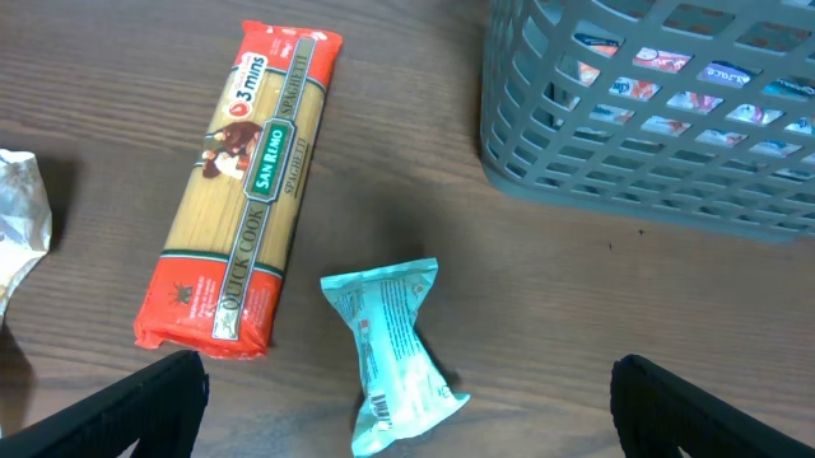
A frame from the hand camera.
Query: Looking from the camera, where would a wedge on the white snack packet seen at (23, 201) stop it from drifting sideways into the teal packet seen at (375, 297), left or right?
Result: right
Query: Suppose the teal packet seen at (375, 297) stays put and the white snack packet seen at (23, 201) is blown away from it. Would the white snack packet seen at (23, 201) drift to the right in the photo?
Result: no
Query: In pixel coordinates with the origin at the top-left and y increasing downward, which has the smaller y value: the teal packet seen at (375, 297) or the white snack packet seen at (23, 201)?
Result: the white snack packet
